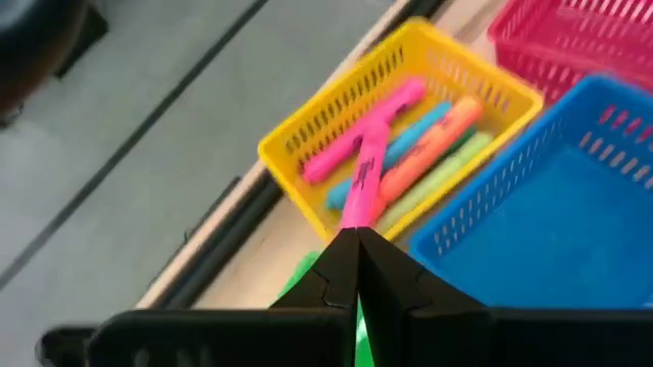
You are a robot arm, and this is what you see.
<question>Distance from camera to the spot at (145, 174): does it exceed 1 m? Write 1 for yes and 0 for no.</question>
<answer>1</answer>
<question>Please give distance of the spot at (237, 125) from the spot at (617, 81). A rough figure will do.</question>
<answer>1.4 m</answer>
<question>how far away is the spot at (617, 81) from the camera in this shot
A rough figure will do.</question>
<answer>0.2 m</answer>
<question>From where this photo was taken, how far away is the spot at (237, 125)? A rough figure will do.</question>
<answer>1.5 m</answer>
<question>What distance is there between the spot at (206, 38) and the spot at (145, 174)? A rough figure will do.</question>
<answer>0.8 m</answer>
